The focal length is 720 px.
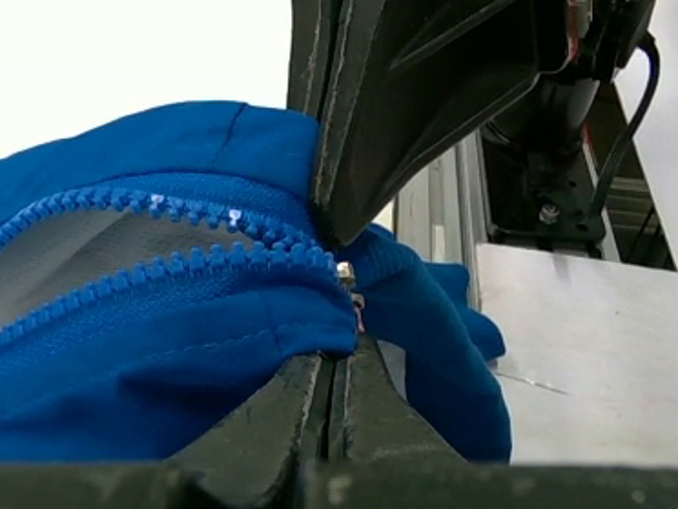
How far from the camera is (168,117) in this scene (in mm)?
157

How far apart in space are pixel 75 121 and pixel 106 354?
0.38m

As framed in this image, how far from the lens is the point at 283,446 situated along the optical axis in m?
0.09

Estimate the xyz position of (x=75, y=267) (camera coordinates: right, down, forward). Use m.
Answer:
(-0.057, 0.003, 0.158)

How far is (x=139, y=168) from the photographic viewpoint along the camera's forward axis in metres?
0.15

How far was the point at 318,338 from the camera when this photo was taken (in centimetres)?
12.9

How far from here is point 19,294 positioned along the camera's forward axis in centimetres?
17.1

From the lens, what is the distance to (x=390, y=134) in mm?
156

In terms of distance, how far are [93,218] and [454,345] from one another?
0.10 meters

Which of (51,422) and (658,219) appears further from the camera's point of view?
(658,219)

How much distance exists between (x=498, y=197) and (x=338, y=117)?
0.31 m

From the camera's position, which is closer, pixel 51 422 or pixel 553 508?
pixel 553 508

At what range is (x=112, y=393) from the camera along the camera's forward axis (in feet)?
0.43

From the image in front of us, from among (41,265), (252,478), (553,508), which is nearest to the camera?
(553,508)

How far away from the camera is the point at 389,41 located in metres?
0.15

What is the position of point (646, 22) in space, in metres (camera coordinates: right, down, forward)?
(0.170, -0.128, 0.389)

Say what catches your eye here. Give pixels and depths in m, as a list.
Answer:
- zipper teeth (126, 199): 0.139 m

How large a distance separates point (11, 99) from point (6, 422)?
1.328 ft
